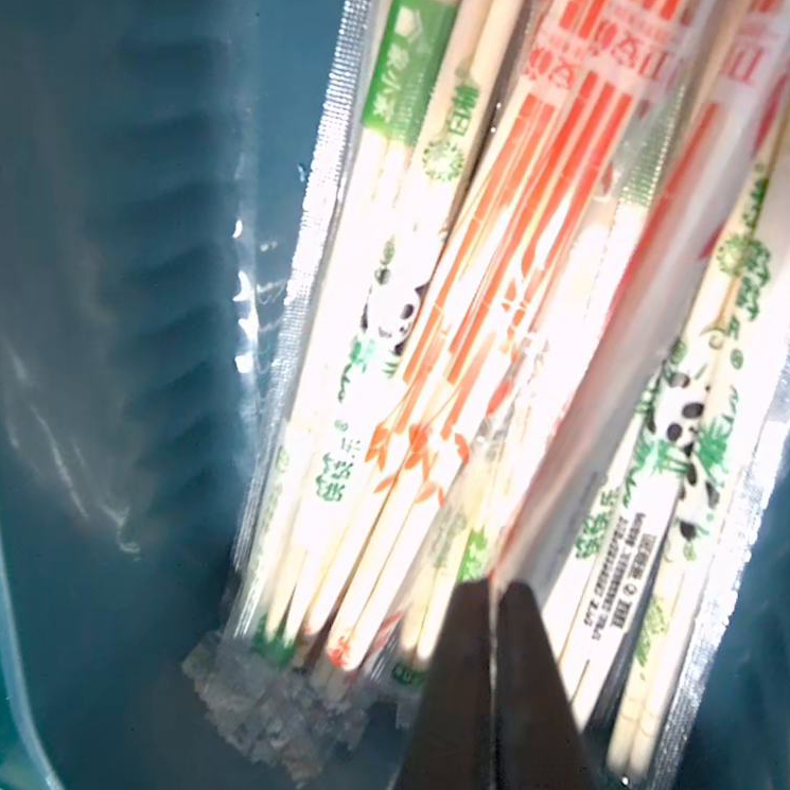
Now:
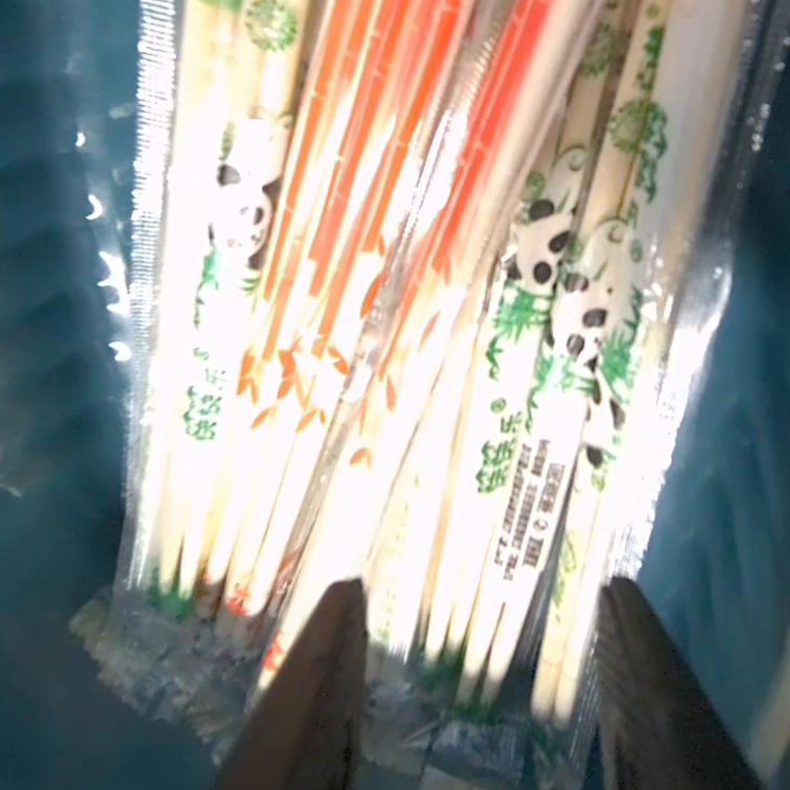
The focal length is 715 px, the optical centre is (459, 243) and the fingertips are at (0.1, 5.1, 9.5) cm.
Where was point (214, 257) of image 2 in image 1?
[365, 343]
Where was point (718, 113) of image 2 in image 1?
out of view
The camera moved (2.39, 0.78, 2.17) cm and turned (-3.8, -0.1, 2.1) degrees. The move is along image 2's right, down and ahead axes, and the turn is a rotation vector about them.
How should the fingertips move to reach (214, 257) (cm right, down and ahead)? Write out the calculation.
Match in image 1: (365, 343)
Lens distortion: small
Without the rotation = (365, 343) rotated by (3.8, 0.1, -2.1) degrees = (370, 298)
Parallax in x = 370 - 214 = 156 px
Pixels from centre = 370 - 459 = -89 px
Depth = (focal length * move right - pixels from centre * move ahead) / parallax = (715 * 2.39 - (-89) * 2.17) / 156 = (1708.85 - (-193.13)) / 156 = 1901.98 / 156 = 12.2 cm
Right of the camera = (x - centre x) * depth / focal length = (214 - 459) * 12.2 / 715 = -4.2 cm
Down from the camera = (y - centre y) * depth / focal length = (257 - 243) * 12.2 / 715 = 0.2 cm
From the fingertips = (right, down, depth) - fingertips = (-4.2, 0.2, 12.2) - (0.1, 5.1, 9.5) = (-4.3, -4.9, 2.7) cm
If I closed now, would that point be between the fingertips? no
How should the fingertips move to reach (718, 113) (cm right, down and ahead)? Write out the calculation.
Match in image 1: out of view, so can't triangulate
Depth ≈ 9.5 cm
Right of the camera = (x - centre x) * depth / focal length = (718 - 459) * 9.5 / 715 = 3.4 cm
Down from the camera = (y - centre y) * depth / focal length = (113 - 243) * 9.5 / 715 = -1.7 cm
From the fingertips = (right, down, depth) - fingertips = (3.4, -1.7, 9.5) - (0.1, 5.1, 9.5) = (3.3, -6.8, 0.0) cm
If I closed now, would that point be between the fingertips? no
